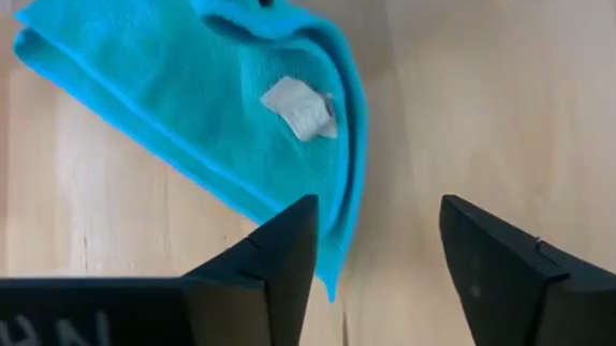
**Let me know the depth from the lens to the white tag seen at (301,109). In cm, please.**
15.7 cm.

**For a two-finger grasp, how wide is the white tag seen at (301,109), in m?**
0.021 m.

